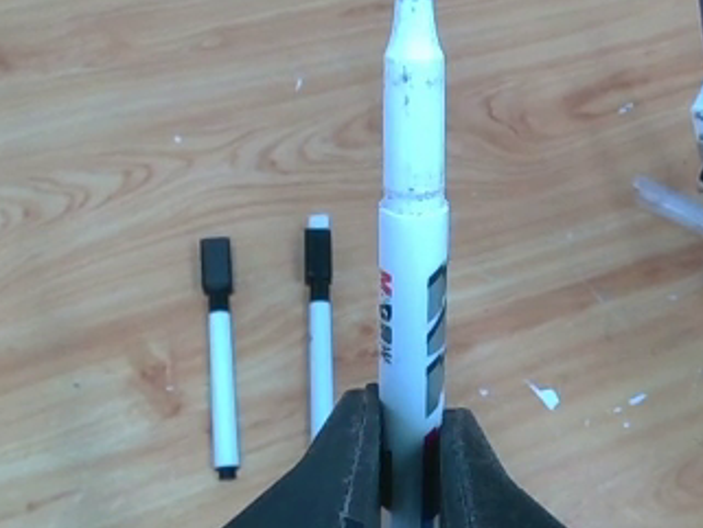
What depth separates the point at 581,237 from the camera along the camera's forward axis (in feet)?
1.321

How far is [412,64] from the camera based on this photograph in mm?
110

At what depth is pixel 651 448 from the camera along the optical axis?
366 millimetres

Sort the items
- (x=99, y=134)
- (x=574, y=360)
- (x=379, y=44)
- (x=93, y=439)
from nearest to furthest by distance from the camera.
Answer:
(x=93, y=439) → (x=574, y=360) → (x=99, y=134) → (x=379, y=44)

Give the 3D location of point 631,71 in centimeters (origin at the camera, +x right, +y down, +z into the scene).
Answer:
(14.6, -10.0, 44.1)

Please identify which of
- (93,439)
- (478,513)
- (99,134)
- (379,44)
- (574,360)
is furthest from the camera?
(379,44)

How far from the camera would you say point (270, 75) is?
0.427 metres

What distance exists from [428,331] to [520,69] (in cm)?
34.1

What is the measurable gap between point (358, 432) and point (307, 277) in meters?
0.255

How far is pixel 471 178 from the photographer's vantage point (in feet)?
1.350

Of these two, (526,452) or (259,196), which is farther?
(259,196)

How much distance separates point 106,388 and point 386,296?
26.8 centimetres

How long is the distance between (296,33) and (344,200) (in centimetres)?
9.4

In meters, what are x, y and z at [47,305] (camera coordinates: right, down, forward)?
(-0.130, 0.018, 0.376)

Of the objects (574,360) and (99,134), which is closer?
(574,360)

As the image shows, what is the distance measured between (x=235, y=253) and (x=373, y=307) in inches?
2.62

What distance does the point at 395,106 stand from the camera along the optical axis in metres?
0.113

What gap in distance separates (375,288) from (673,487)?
158 millimetres

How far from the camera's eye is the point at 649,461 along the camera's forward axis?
0.364 metres

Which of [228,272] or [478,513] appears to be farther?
[228,272]

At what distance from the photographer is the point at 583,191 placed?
0.412 metres

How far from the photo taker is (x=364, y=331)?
0.379 metres

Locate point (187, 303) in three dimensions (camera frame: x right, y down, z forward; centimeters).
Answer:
(-7.1, 1.8, 38.0)
